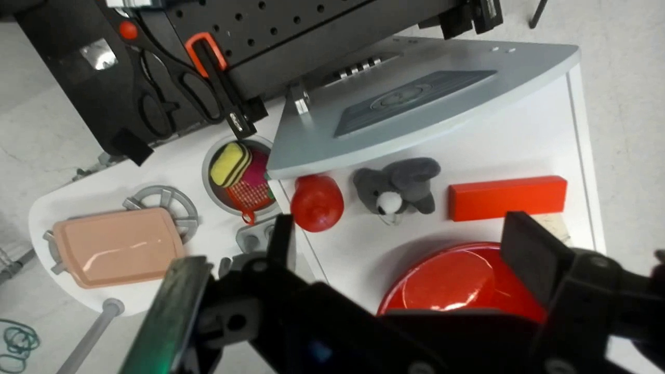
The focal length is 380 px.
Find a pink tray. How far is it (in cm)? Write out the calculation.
Location: (118, 246)
Edges: (59, 256), (180, 239)
Size in pixels = sqrt((180 - 59)^2 + (256 - 239)^2) = 122 px
Actual size: about 23.2 cm
Depth = focal length * actual size / size in pixels = 380 * 23.2 / 122 = 72.3 cm
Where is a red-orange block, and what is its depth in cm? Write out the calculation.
Location: (506, 198)
Edges: (447, 203), (566, 193)
Size in pixels = sqrt((566 - 447)^2 + (203 - 193)^2) = 119 px
Actual size: about 9.5 cm
Depth = focal length * actual size / size in pixels = 380 * 9.5 / 119 = 30.3 cm
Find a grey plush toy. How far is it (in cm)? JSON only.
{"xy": [398, 187], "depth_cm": 27.9}
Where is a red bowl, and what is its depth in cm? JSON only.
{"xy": [447, 275], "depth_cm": 35.0}
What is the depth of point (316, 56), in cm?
39.4
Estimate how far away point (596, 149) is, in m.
1.193
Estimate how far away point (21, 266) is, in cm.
118.4
